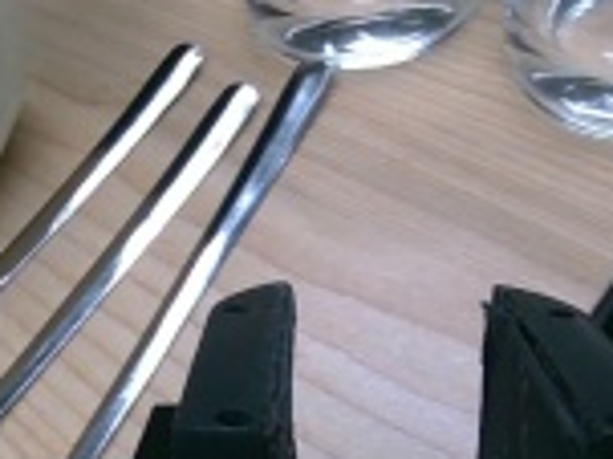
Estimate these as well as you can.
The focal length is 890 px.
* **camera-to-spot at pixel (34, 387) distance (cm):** 18.2
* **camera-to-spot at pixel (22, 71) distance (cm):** 21.2
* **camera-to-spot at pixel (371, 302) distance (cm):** 18.2
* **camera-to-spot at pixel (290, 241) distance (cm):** 19.6
